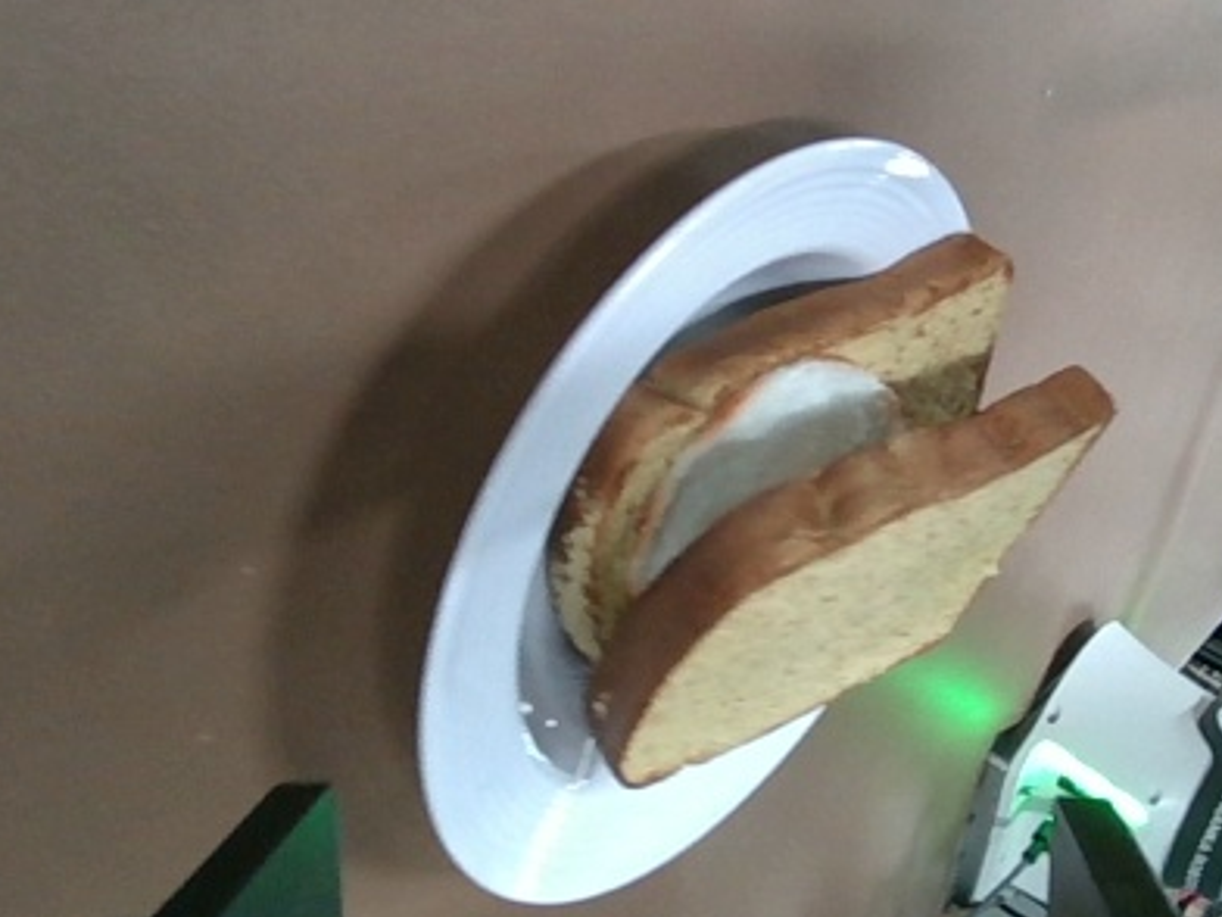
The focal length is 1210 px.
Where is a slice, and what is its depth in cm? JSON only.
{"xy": [843, 569], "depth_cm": 27.5}
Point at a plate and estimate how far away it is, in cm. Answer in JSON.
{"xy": [537, 824], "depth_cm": 30.2}
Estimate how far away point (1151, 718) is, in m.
0.76
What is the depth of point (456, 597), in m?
0.24
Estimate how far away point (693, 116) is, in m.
0.29
